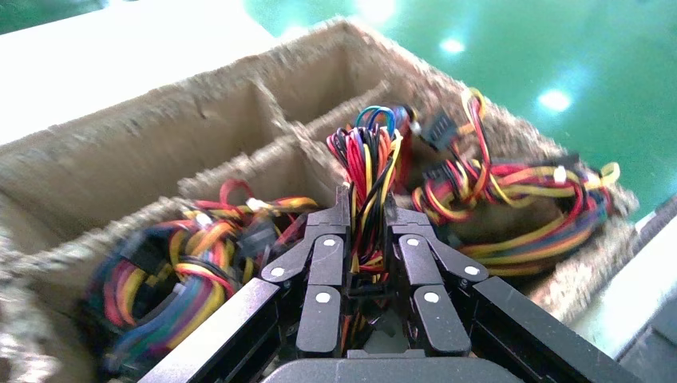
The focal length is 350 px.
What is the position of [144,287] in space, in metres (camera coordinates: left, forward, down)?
(0.110, 0.194, 0.052)

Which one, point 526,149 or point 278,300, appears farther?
point 526,149

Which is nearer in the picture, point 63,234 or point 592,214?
point 592,214

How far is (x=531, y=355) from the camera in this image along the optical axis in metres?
0.08

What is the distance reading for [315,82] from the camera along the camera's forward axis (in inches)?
12.10

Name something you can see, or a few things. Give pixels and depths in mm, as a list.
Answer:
- pinkish-brown divided cardboard box [152, 159]: 263 mm

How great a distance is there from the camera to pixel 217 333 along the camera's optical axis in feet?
0.26

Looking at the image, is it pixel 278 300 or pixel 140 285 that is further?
pixel 140 285

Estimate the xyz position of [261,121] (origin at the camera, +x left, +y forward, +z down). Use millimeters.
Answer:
(66, 291, -62)

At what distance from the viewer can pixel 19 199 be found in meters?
0.22

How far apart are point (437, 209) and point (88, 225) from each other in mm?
256

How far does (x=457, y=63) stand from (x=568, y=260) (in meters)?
1.93

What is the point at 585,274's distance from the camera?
0.16m

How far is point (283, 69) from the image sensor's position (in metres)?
0.28

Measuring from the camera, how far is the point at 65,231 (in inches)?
9.90

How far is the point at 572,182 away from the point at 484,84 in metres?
1.81

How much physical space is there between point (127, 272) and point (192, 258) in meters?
0.05

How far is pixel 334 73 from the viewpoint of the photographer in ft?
1.03
